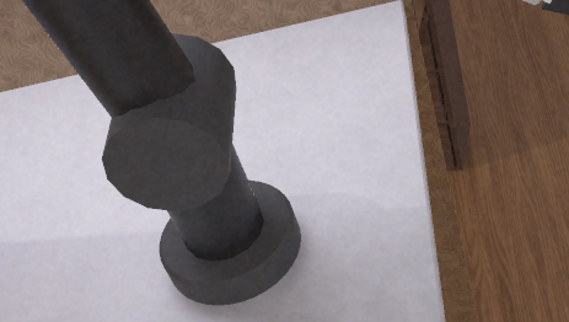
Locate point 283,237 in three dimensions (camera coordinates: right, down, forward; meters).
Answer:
(-0.001, 0.073, 0.807)

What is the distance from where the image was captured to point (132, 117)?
67.3 centimetres

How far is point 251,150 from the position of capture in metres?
0.966

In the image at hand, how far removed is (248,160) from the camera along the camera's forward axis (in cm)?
95.5

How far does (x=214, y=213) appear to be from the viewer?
76.6 cm

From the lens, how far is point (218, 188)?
2.351 feet

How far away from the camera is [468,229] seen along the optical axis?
193.3 cm

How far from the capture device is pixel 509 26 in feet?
7.902

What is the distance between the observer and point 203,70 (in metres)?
0.723

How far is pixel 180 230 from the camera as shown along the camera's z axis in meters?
0.801
